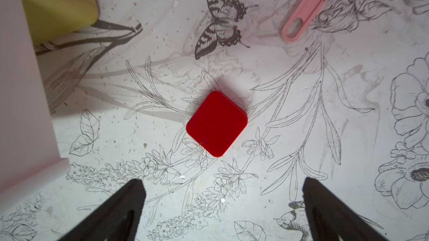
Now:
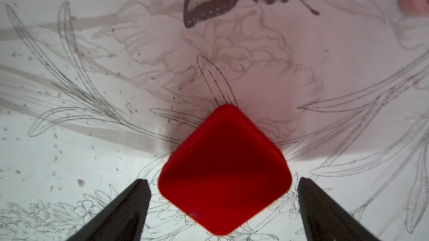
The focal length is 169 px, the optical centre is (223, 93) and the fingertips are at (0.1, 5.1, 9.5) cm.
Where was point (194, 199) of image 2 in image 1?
[203, 133]
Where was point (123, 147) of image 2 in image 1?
[168, 121]
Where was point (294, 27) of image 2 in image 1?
[240, 54]
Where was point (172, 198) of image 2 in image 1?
[192, 135]
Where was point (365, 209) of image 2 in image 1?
[304, 148]
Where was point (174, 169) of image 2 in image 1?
[193, 119]
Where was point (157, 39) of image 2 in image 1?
[184, 66]
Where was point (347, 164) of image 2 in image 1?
[284, 118]
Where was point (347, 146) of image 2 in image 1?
[280, 108]
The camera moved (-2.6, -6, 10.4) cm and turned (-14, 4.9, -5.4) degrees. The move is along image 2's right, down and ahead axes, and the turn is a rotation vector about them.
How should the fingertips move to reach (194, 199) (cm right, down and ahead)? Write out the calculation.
Match in image 1: (203, 133)
Lens distortion: small
Without the rotation = (203, 133) rotated by (14, -4.9, 5.4) degrees = (187, 89)
Parallax in y = 89 - 199 = -110 px
Pixels from centre = 89 - 93 = -4 px
Depth = (focal length · move down - pixels from centre · move ahead) / parallax = (169 · (-6) - (-4) · 10.4) / (-110) = (-1014 - (-41.6)) / (-110) = -972.4 / (-110) = 8.8 cm
Right of the camera ≈ -1.5 cm
Down from the camera ≈ 5.1 cm
Offset = (right, down, depth) - fingertips = (-1.5, 5.1, 8.8) - (0.1, 5.1, 9.5) = (-1.6, 0.0, -0.7) cm
Between the fingers? yes
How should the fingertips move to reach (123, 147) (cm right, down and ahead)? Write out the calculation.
Match in image 1: (168, 121)
Lens distortion: small
Without the rotation = (168, 121) rotated by (14, -4.9, 5.4) degrees = (151, 74)
Parallax in y = 74 - 147 = -73 px
Pixels from centre = 74 - 93 = -19 px
Depth = (focal length · move down - pixels from centre · move ahead) / parallax = (169 · (-6) - (-19) · 10.4) / (-73) = (-1014 - (-197.6)) / (-73) = -816.4 / (-73) = 11.2 cm
Right of the camera ≈ -6.7 cm
Down from the camera ≈ 3.3 cm
Offset = (right, down, depth) - fingertips = (-6.7, 3.3, 11.2) - (0.1, 5.1, 9.5) = (-6.8, -1.8, 1.7) cm
Between the fingers? no
